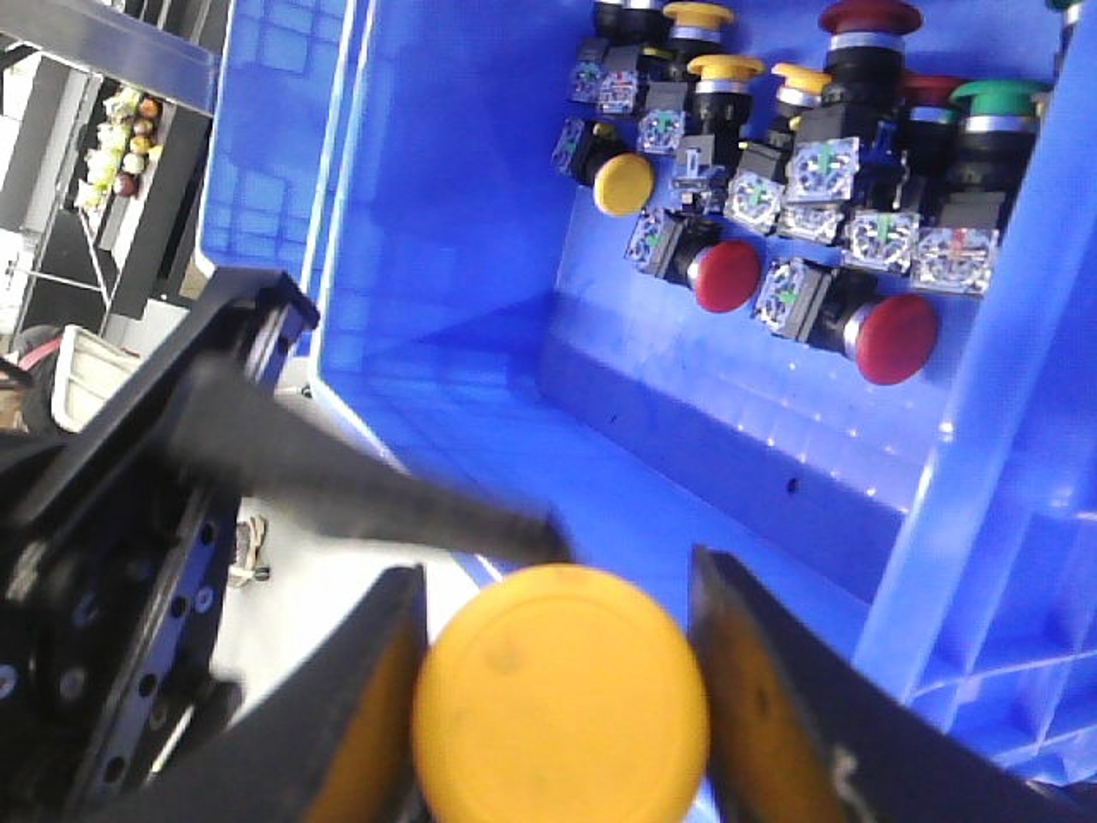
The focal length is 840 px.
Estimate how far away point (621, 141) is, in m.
0.49
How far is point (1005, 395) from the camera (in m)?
0.16
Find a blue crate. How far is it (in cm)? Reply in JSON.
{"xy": [501, 352], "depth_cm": 55.4}
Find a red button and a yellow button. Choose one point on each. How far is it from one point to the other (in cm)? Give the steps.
Red button: pixel (897, 342), depth ≈ 32.2 cm
Yellow button: pixel (561, 707), depth ≈ 9.6 cm
Gap in the image plane ≈ 14.1 cm
Depth gap = 32.2 - 9.6 = 22.6 cm
Straight-line distance = sqrt(gap in the image plane^2 + depth gap^2) = sqrt(14.1^2 + 22.6^2) = 26.6 cm
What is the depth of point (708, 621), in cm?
10.3
